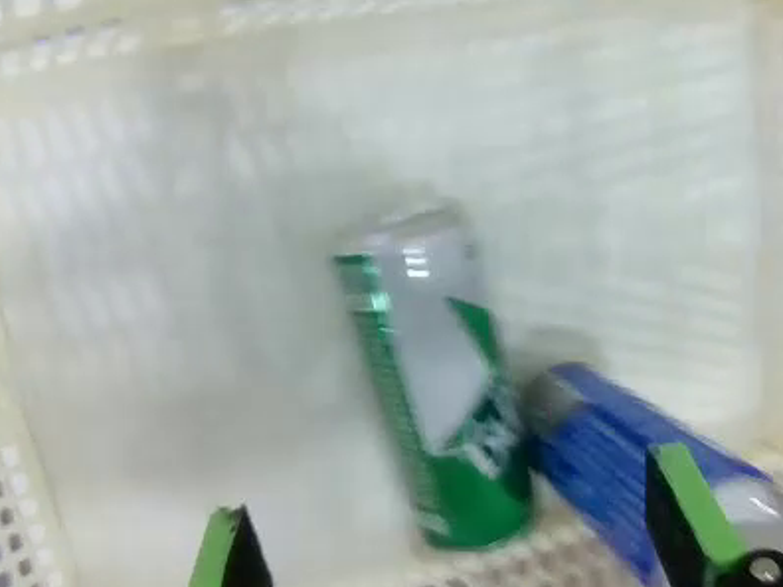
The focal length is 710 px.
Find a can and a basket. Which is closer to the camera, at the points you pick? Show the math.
Can: pixel (410, 273), depth ~ 24.4 cm
Basket: pixel (726, 87), depth ~ 30.5 cm
Compare the depths: 24.4 < 30.5
Closer: can
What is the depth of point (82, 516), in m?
0.273
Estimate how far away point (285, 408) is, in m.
0.288
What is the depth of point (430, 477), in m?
0.257
